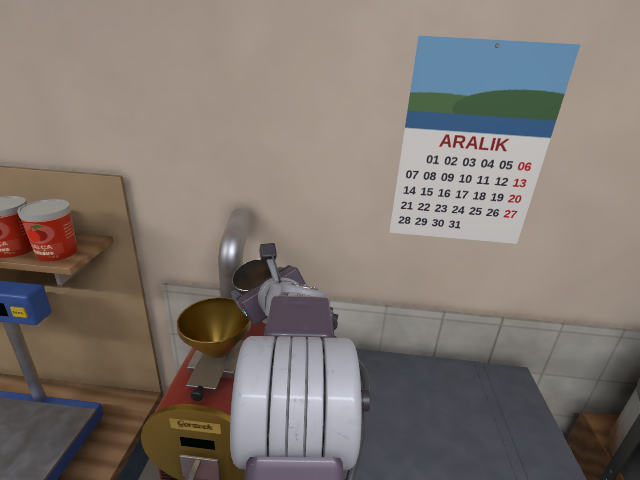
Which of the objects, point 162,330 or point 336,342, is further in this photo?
point 162,330

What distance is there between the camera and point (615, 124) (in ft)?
2.519

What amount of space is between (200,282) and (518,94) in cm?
87.4

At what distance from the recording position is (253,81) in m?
0.798

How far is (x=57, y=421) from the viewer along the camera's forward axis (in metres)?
1.042

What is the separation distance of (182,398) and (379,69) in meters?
0.761

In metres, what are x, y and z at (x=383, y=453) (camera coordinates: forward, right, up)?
(0.774, 0.129, -0.434)

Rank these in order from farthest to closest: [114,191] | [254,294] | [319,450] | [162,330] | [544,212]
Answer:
[162,330] > [114,191] > [544,212] > [254,294] > [319,450]

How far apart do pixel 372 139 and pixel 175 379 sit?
676mm

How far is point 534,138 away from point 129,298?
108.6 cm

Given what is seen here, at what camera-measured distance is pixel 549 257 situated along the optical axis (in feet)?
2.981

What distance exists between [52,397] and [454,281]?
1.194 m

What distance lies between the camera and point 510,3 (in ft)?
2.284

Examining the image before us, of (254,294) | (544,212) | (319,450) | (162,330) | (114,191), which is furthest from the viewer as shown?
(162,330)

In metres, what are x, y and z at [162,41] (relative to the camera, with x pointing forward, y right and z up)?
(0.781, -0.323, 0.407)

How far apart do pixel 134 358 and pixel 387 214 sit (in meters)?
0.887

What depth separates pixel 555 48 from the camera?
28.32 inches

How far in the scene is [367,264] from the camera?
37.98 inches

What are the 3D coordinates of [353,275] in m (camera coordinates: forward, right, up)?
(0.983, 0.086, -0.092)

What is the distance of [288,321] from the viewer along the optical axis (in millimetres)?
318

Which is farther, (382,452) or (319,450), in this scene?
(382,452)

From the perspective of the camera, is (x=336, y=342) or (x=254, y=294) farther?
(x=254, y=294)

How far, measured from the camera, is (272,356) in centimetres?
26.3
